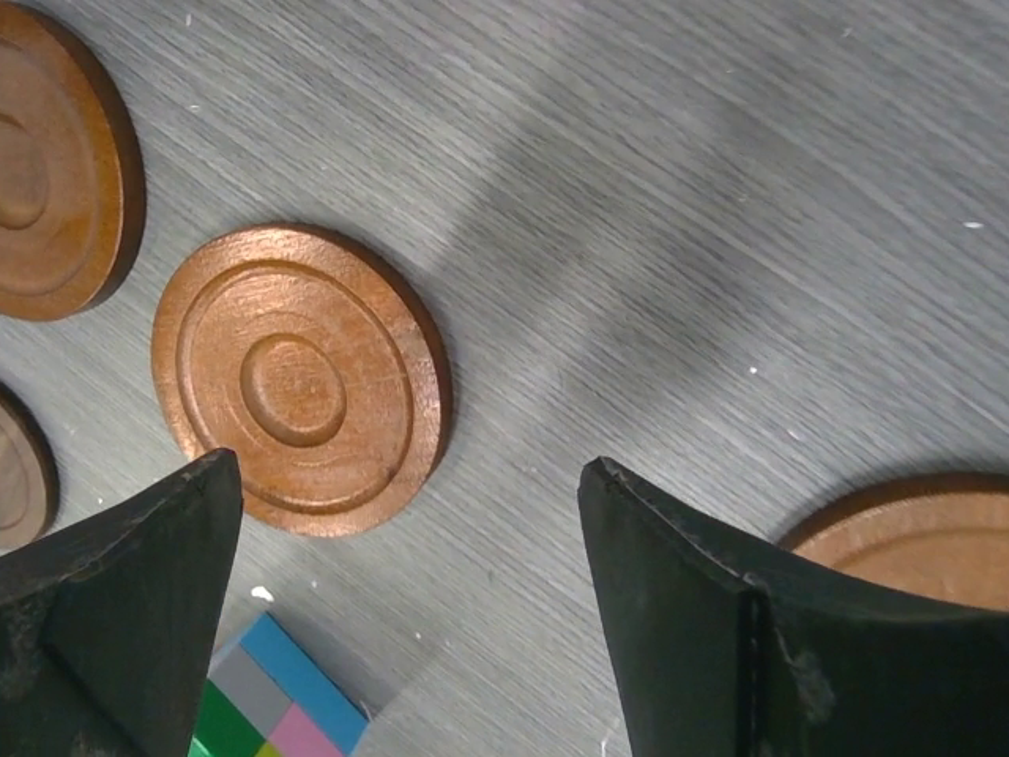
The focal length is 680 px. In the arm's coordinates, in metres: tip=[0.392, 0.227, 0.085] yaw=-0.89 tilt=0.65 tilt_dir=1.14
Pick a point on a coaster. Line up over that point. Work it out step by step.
Coaster: at (303, 380)
Going straight down, the gripper lands at: (484, 381)
Offset right in the picture: about -0.061 m
Offset up in the picture: about -0.004 m
Picture right, in the arm's axes = (cos(yaw), sin(yaw)) = (cos(-0.89), sin(-0.89)) = (0.629, -0.777)
Picture up, in the arm's axes = (-sin(yaw), cos(yaw)) = (0.777, 0.629)
Move = offset right * picture right + offset up * picture up = -0.061 * (0.629, -0.777) + (-0.004) * (0.777, 0.629) = (-0.041, 0.045) m
Goal = tip + move = (0.392, 0.227) + (-0.041, 0.045) = (0.351, 0.272) m
Length of the move = sqrt((-0.041)^2 + 0.045^2) = 0.061 m
Already lined up (within 0.02 m)? 0.061 >= 0.02, so no
